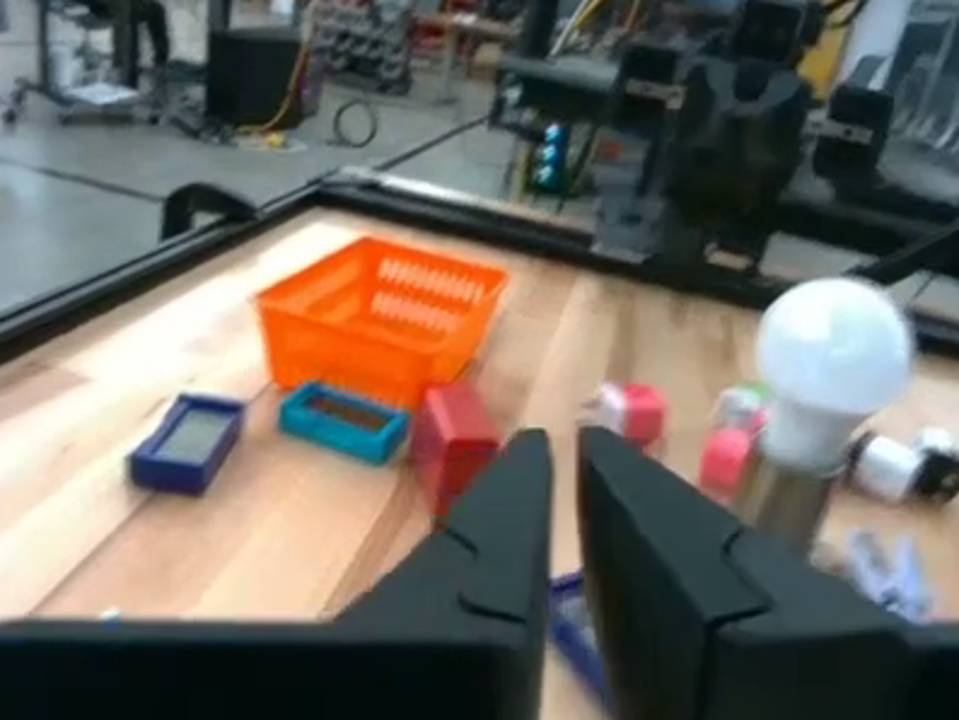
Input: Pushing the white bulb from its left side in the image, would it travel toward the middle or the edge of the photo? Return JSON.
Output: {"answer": "the edge"}
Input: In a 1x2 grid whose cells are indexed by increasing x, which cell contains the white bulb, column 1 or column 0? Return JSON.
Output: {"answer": "column 1"}
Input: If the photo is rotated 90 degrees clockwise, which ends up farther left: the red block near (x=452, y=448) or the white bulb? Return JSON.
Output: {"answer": "the red block"}
